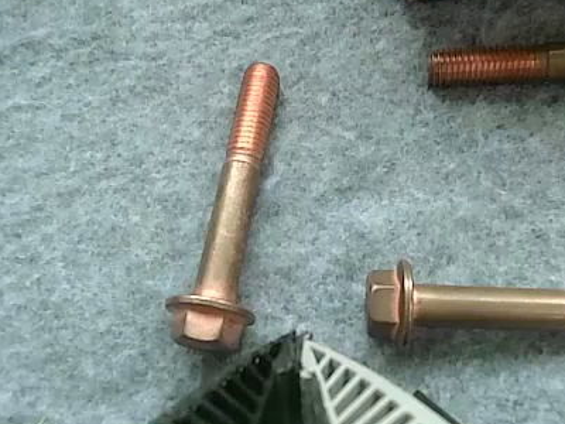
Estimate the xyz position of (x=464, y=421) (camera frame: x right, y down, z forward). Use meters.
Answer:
(0.042, 0.048, 0.141)

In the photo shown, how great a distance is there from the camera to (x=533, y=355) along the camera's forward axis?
14.3cm

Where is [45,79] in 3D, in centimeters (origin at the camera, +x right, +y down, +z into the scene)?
(-6.4, -3.6, 18.4)

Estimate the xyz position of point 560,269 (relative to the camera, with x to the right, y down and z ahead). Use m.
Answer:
(0.067, 0.014, 0.149)

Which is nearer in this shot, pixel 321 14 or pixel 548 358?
pixel 548 358

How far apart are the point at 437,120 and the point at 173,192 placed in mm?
71

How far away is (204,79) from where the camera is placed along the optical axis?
0.178m

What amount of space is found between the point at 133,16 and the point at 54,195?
0.182ft

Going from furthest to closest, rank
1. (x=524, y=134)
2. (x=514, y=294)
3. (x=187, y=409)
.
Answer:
(x=524, y=134), (x=514, y=294), (x=187, y=409)

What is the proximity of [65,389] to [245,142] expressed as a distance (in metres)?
0.073

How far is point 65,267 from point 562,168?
0.128 metres

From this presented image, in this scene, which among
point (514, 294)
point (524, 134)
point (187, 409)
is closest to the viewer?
point (187, 409)

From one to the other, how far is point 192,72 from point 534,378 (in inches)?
4.66

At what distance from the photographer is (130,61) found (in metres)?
0.183

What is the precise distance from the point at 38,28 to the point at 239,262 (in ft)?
0.307

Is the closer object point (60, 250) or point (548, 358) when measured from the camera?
point (548, 358)

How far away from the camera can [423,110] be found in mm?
167

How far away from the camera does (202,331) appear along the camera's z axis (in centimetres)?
14.0

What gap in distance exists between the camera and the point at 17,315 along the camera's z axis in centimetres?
16.2

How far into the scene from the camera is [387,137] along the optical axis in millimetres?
166

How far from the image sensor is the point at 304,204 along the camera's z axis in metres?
0.163

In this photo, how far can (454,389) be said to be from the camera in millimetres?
143

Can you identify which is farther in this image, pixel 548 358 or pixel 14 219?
pixel 14 219
